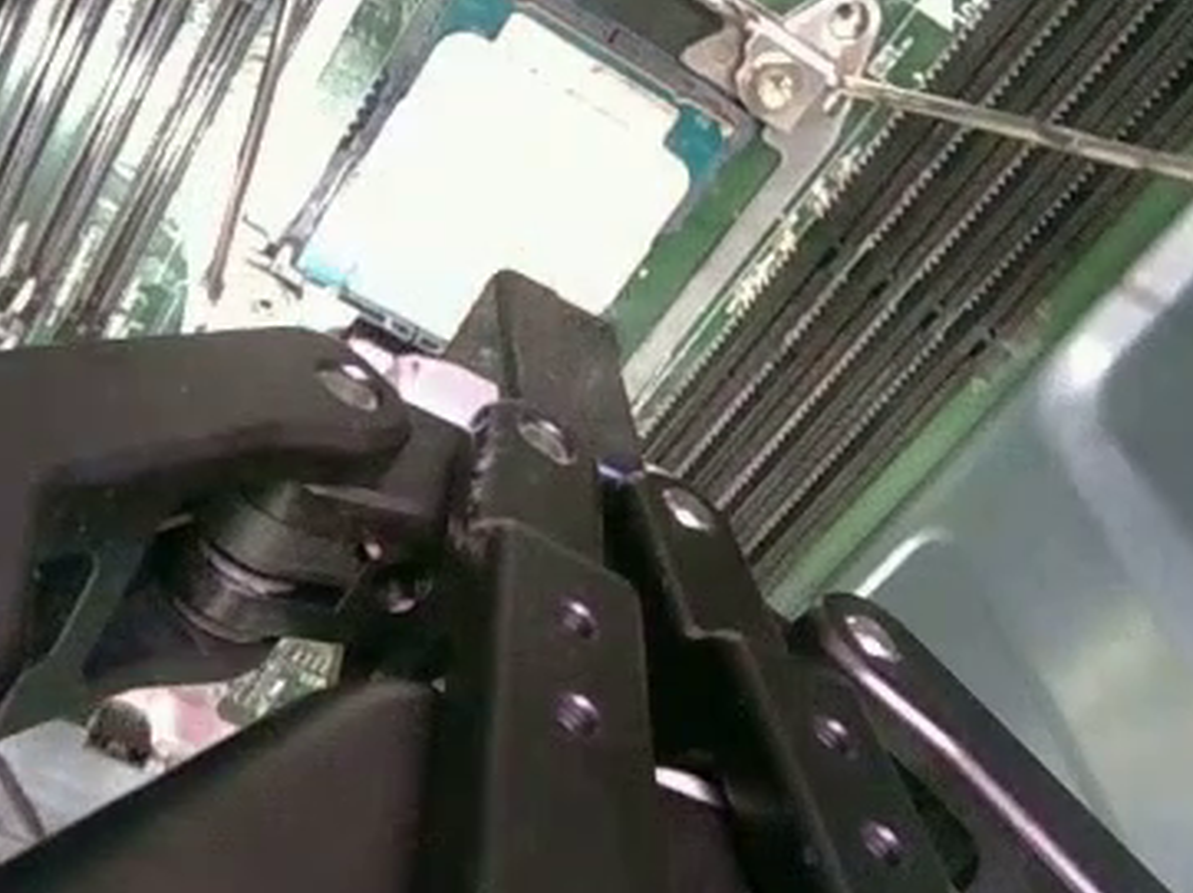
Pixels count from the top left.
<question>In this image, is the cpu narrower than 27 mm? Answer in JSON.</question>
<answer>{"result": false}</answer>
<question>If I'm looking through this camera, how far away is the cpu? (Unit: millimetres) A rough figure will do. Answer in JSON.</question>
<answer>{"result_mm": 190}</answer>
